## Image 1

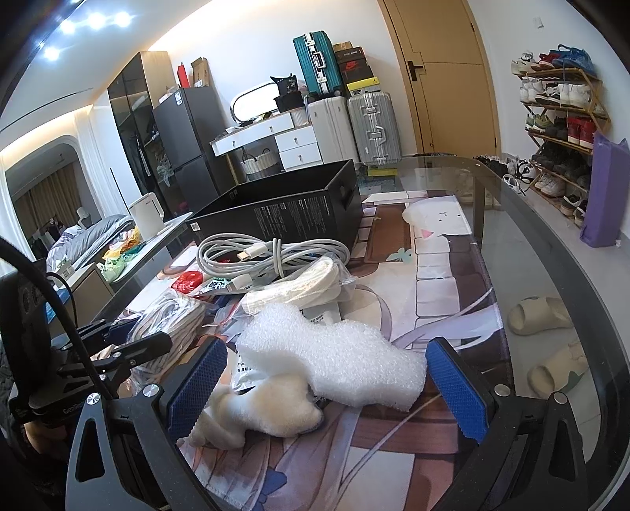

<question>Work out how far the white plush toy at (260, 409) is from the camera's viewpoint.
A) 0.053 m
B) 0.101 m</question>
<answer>B) 0.101 m</answer>
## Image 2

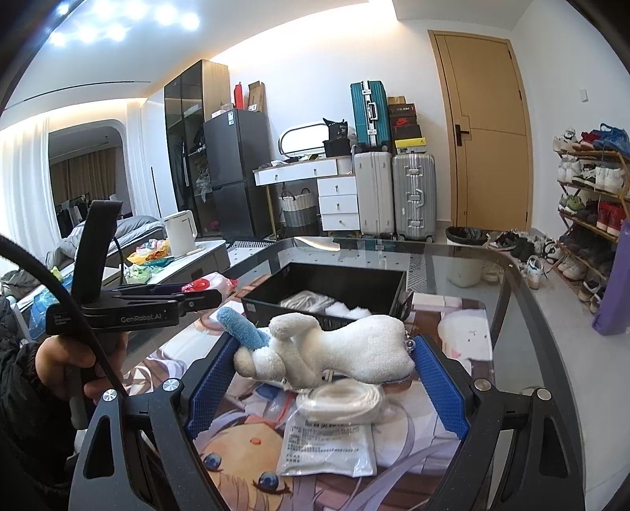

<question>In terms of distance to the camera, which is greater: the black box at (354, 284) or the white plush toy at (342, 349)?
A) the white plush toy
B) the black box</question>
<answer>B) the black box</answer>
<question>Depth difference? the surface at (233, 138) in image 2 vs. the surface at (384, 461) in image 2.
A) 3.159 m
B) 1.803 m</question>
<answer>B) 1.803 m</answer>
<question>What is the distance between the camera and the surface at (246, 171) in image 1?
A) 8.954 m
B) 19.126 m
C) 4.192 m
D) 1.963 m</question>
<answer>D) 1.963 m</answer>
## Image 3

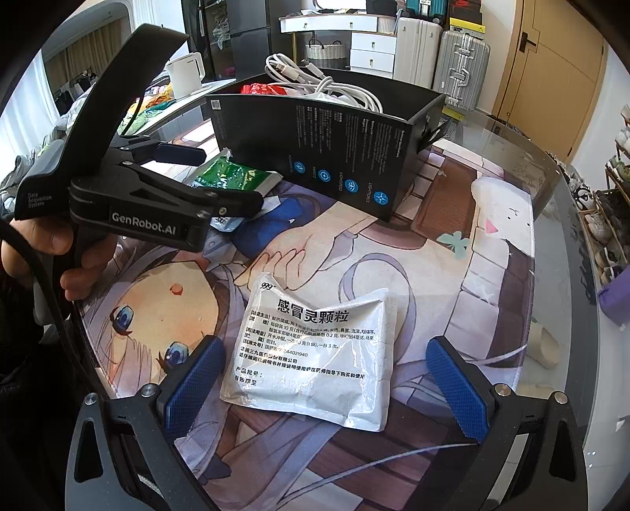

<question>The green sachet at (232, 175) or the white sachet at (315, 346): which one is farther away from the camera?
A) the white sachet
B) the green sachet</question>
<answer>B) the green sachet</answer>
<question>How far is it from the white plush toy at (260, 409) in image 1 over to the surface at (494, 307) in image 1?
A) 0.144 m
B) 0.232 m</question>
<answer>A) 0.144 m</answer>
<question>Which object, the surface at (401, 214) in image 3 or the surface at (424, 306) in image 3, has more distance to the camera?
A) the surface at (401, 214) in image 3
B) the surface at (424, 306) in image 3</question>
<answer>A) the surface at (401, 214) in image 3</answer>
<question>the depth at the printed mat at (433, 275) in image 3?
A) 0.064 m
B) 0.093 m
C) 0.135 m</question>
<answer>C) 0.135 m</answer>
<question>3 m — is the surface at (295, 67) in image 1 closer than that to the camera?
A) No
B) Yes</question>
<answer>B) Yes</answer>
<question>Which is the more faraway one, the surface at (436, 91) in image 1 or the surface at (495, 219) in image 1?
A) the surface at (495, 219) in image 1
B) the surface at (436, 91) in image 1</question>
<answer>B) the surface at (436, 91) in image 1</answer>
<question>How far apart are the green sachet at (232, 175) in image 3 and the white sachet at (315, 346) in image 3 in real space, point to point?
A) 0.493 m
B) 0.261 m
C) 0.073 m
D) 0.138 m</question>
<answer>D) 0.138 m</answer>
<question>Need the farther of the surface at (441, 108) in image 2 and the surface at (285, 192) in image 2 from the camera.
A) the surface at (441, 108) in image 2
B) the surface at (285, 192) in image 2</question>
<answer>B) the surface at (285, 192) in image 2</answer>
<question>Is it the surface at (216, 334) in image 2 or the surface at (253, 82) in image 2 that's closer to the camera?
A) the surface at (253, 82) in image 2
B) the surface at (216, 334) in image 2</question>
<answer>B) the surface at (216, 334) in image 2</answer>
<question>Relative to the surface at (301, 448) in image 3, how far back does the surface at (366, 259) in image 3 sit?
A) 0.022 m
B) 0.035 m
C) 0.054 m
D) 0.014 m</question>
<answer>C) 0.054 m</answer>
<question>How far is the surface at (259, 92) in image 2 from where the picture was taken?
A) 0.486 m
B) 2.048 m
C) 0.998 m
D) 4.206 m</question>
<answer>B) 2.048 m</answer>
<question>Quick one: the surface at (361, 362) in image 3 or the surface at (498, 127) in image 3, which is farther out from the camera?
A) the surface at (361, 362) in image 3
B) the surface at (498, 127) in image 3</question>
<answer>B) the surface at (498, 127) in image 3</answer>
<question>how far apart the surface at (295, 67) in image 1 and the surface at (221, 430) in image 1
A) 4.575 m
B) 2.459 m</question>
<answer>B) 2.459 m</answer>
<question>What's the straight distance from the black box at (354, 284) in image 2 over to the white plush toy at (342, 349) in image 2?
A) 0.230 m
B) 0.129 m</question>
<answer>A) 0.230 m</answer>
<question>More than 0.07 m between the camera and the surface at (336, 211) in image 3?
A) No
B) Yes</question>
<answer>B) Yes</answer>
